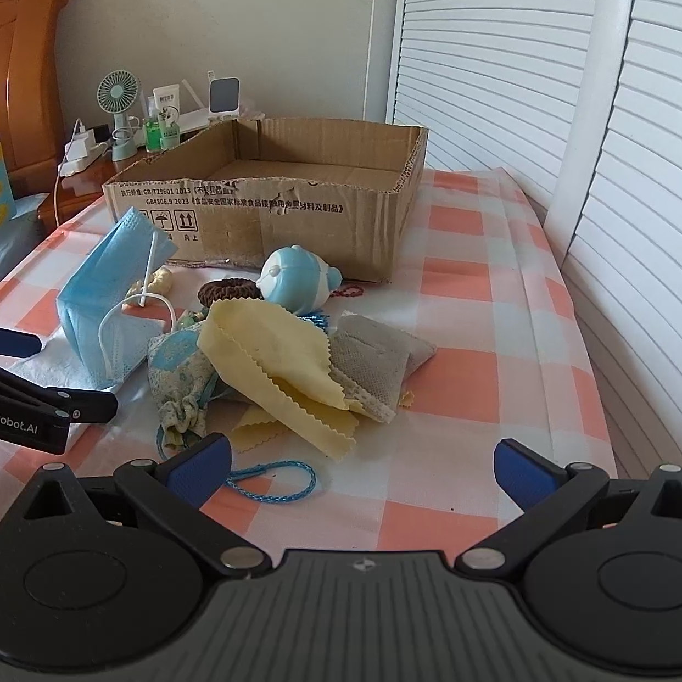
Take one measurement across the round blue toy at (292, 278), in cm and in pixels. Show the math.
Real size ≈ 4.7 cm
Endpoints: (265, 262), (327, 299)
Apparent size = √((327 - 265)² + (299 - 262)²) = 72 px
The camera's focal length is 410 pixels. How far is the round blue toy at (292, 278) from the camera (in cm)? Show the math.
Depth = focal length × real size / apparent size = 410 × 4.7 / 72 = 26.8 cm
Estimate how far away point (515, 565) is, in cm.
5.9
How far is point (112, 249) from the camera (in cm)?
22.0
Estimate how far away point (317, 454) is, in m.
0.20
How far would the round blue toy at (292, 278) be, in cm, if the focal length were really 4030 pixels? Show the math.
Depth = focal length × real size / apparent size = 4030 × 4.7 / 72 = 263.1 cm
